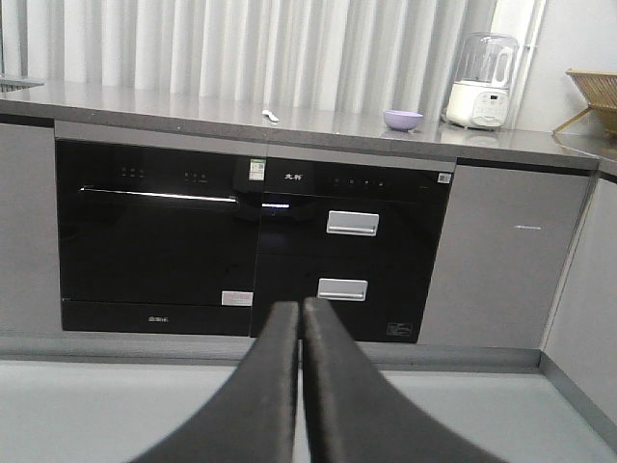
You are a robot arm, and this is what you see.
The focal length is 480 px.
To set a sponge in the same half of the image as the white blender, should the robot put it in the right or left half?
A. left
B. right
B.
Would a person facing the camera need to reach to their right to get the white blender?
A. no
B. yes
A.
